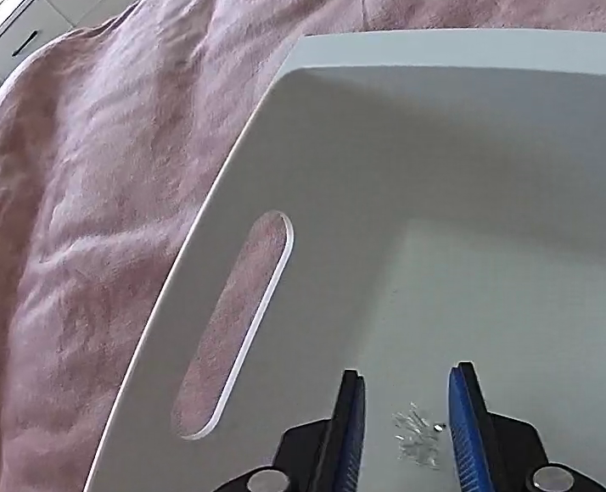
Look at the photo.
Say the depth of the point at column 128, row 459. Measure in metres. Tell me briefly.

The point at column 128, row 459 has a depth from the camera of 0.140 m.

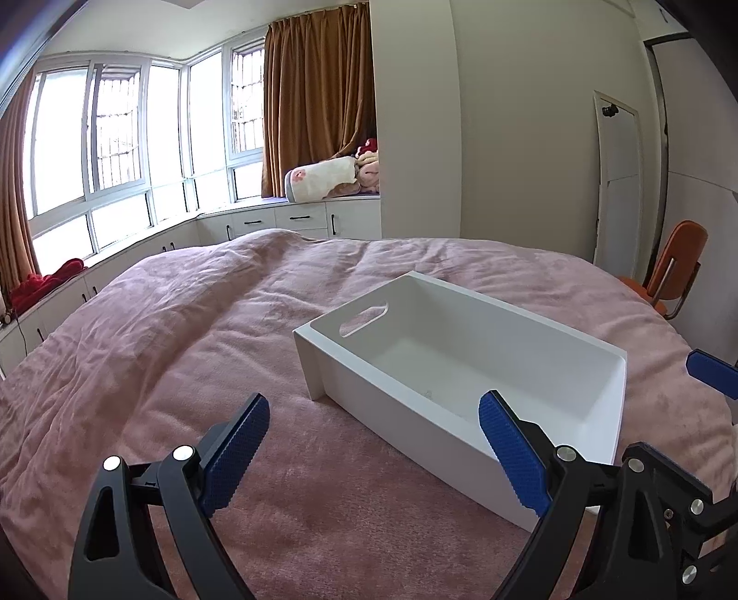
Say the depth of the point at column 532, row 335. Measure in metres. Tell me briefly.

The point at column 532, row 335 has a depth from the camera of 0.266 m.

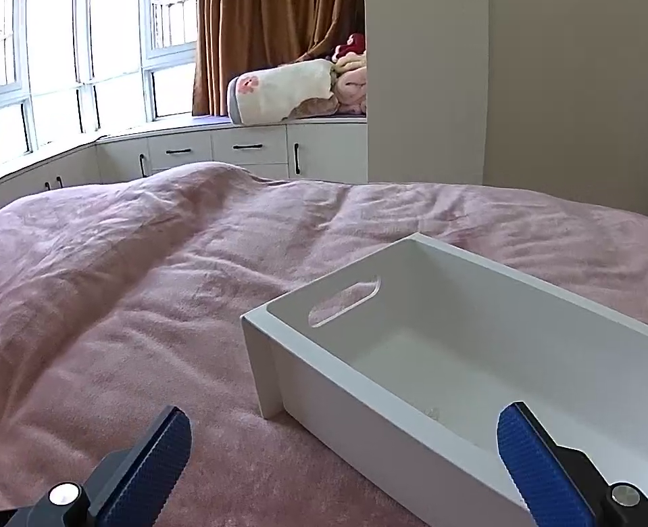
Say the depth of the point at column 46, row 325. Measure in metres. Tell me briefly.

The point at column 46, row 325 has a depth from the camera of 0.366 m.

